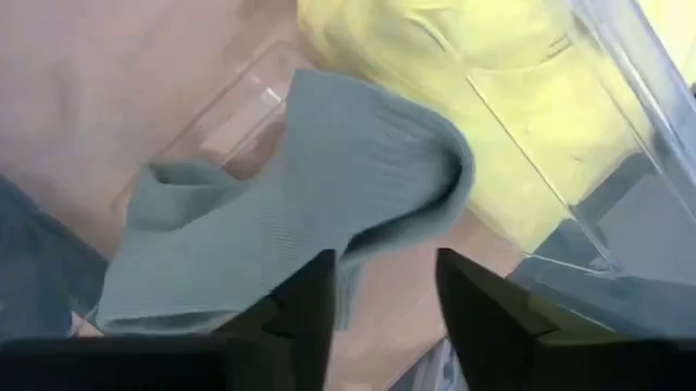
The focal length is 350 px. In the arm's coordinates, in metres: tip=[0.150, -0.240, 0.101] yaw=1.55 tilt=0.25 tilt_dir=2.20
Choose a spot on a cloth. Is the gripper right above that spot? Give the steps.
Cloth: pixel (51, 266)
Going straight down, the gripper lands at: (331, 196)
Offset right in the picture ≈ -0.162 m
Offset up in the picture ≈ -0.037 m
Picture right, in the arm's axes = (cos(yaw), sin(yaw)) = (cos(1.55), sin(1.55)) = (0.021, 1.000)
Picture up, in the arm's axes = (-sin(yaw), cos(yaw)) = (-1.000, 0.021)
Move = offset right × picture right + offset up × picture up = -0.162 × (0.021, 1.000) + (-0.037) × (-1.000, 0.021) = (0.034, -0.163) m
New position = tip + move = (0.150, -0.240) + (0.034, -0.163) = (0.184, -0.403) m
Length of the move = √(0.034² + (-0.163)²) = 0.167 m
Lined up (within 0.02 m)? 0.167 ≥ 0.02, so no
